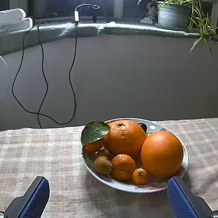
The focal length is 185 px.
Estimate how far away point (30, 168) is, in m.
0.299
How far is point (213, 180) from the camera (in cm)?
28.7
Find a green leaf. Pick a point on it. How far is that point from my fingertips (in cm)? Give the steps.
Where the fingertips would meet: pixel (108, 177), depth ≈ 13.1 cm
Green leaf: pixel (95, 131), depth ≈ 28.0 cm
Ahead = object depth - fingertip depth = 28.0 - 13.1 = 14.9 cm
Right of the fingertips ≈ -2.0 cm
Down from the fingertips ≈ -3.1 cm
Straight-line distance = √(ahead² + right² + down²) = √(14.9² + (-2.0)² + (-3.1)²) = 15.3 cm
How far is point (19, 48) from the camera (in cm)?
51.0
